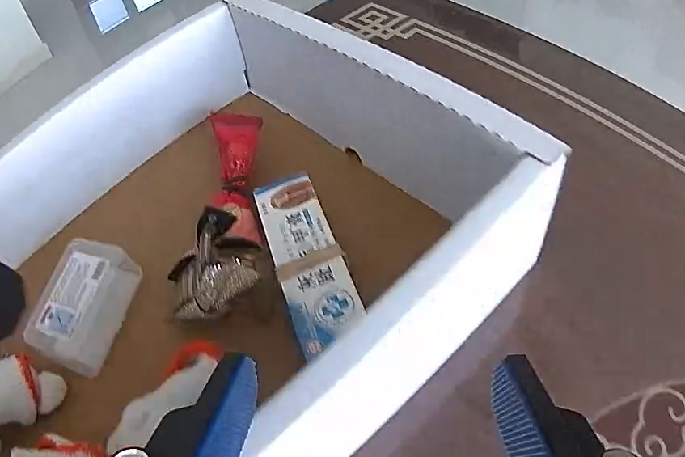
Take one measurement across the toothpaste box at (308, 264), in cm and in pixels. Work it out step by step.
True span ≈ 4.3 cm
Endpoints: (277, 276), (342, 252)
Apparent span = √((342 - 277)² + (276 - 252)²) = 69 px
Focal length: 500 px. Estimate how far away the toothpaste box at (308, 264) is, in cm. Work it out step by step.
Distance from the camera = focal length · true span / apparent span = 500 · 4.3 / 69 = 31.2 cm
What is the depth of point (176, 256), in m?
0.353
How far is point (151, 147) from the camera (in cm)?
40.9
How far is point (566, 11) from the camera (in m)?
1.494
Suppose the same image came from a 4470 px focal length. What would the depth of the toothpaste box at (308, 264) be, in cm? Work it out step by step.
Distance from the camera = focal length · true span / apparent span = 4470 · 4.3 / 69 = 278.6 cm
